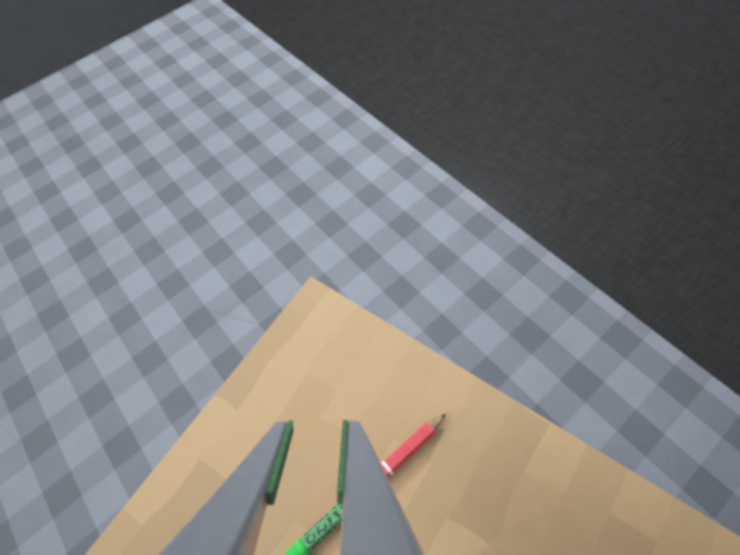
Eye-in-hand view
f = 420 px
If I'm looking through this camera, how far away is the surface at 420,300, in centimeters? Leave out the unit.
29.8
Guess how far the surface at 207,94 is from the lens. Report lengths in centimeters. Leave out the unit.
41.6
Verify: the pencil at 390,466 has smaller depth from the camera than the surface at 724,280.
yes
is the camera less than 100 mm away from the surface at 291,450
no
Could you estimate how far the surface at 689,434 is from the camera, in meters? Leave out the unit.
0.246
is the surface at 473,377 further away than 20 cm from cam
yes
